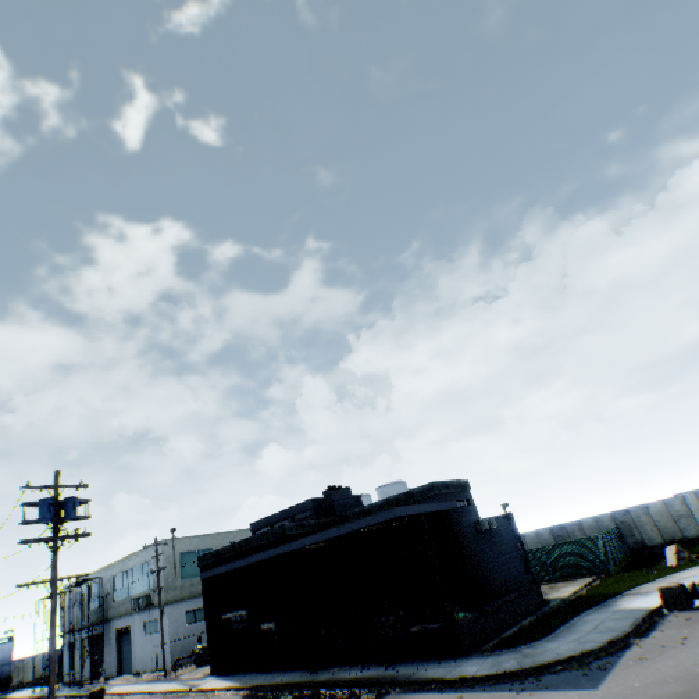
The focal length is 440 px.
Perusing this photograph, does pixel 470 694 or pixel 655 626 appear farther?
pixel 655 626

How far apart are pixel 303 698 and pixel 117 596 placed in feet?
112

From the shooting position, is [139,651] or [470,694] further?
[139,651]

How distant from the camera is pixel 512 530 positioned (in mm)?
27470

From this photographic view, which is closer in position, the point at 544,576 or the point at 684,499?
the point at 544,576

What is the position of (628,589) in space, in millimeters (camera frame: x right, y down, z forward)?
(14393, 12964, 24112)

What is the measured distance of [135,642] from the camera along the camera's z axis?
37.8 m

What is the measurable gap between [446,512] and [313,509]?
9.66m

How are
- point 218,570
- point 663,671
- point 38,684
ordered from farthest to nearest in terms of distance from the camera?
point 38,684
point 218,570
point 663,671

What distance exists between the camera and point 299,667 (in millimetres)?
22435

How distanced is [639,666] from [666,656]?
972 millimetres

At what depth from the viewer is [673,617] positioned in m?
17.2

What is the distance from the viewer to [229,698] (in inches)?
808

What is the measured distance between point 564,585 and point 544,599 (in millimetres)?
6408

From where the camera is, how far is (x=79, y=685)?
126 feet

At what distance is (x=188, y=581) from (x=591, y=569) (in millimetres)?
31989

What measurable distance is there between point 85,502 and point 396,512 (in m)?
12.8

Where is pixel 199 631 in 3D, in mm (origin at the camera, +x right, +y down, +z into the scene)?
(-13206, 25042, 36488)

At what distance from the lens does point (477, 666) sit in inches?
623

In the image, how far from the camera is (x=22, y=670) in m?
50.8

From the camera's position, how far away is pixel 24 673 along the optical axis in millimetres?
50723

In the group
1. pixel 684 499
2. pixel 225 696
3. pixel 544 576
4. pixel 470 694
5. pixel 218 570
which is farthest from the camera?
pixel 684 499

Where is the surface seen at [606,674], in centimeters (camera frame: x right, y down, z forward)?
(720, 945, 1294)
